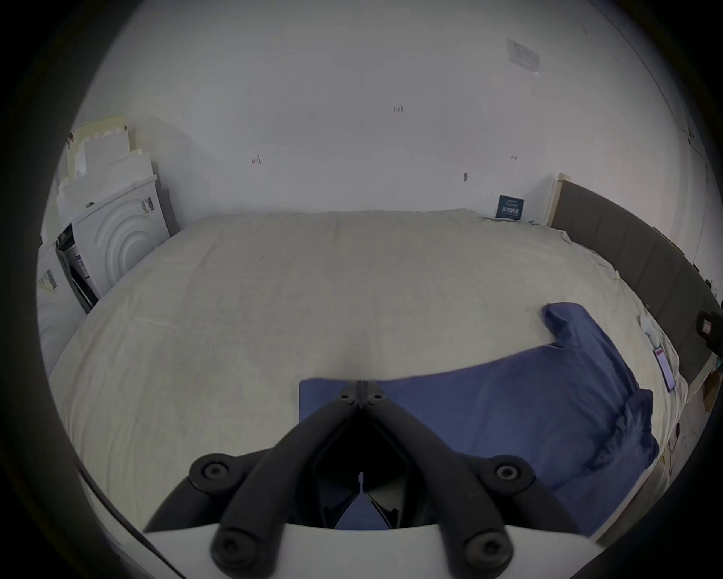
Estimate the camera's range to the spot at <229, 312>. Answer in a sentence. I'd estimate 36.4 cm.
How far does the camera sit from the spot at <490, 330>? Tell me briefly. Somewhere near 33.2 cm.
how far is the spot at <342, 349> from the spot at <185, 368> in real life
Tell me briefly. Approximately 26.8 cm.
Between the spot at <424, 287> and the spot at <514, 400>, what's the distance? Tell me briefly. approx 27.5 cm
For this image, determine the depth of the spot at <514, 400>. Answer in a sentence. The depth is 22.7 cm.
